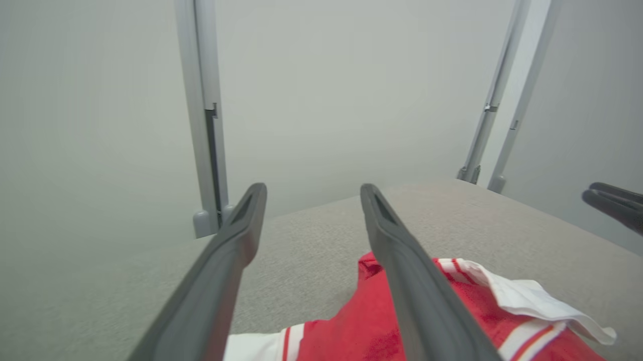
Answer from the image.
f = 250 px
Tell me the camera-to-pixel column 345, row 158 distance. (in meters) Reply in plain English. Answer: I'd estimate 0.773 m.
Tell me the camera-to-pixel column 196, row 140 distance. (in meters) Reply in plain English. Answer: I'd estimate 0.546 m.
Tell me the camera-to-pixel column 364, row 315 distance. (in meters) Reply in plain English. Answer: I'd estimate 0.174 m.
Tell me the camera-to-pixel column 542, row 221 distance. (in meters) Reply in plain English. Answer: I'd estimate 0.438 m.
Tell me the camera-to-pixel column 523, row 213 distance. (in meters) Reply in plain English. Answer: I'd estimate 0.460 m.
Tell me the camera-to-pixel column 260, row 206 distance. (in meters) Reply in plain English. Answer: I'd estimate 0.093 m.
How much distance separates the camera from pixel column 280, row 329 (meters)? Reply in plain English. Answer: The depth is 0.222 m.
